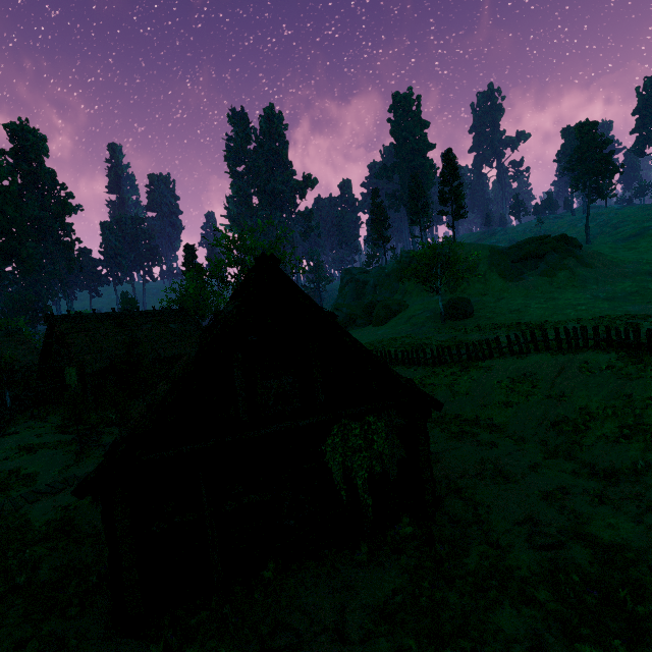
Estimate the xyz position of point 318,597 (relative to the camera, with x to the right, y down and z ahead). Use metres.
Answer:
(-0.17, 6.16, 7.40)

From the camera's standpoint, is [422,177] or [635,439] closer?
[635,439]

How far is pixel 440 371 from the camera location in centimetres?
2159

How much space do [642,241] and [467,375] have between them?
214ft

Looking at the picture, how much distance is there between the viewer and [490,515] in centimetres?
945

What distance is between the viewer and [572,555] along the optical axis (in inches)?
304

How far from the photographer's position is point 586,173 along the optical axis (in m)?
65.9

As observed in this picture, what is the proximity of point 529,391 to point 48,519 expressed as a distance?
67.1 ft

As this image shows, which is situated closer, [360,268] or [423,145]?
[360,268]

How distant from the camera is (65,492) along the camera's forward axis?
13.4 m

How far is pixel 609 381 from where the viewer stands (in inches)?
522

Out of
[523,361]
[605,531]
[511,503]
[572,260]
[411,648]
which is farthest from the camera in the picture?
[572,260]

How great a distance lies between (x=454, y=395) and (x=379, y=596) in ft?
44.5

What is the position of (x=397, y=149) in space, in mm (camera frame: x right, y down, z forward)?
(17350, -42697, 78750)

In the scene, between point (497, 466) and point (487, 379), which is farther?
point (487, 379)

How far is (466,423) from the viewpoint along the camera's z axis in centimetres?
1673

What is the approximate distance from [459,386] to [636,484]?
10.0 meters

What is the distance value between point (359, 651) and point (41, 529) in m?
10.3

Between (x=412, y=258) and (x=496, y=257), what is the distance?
46.9 ft

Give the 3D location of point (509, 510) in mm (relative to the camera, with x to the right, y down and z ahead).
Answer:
(5398, 5428, 9570)

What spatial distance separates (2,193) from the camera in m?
65.5

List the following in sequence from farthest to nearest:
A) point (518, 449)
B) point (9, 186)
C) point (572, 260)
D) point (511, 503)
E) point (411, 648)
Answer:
point (9, 186), point (572, 260), point (518, 449), point (511, 503), point (411, 648)

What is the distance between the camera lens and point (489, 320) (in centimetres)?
3709
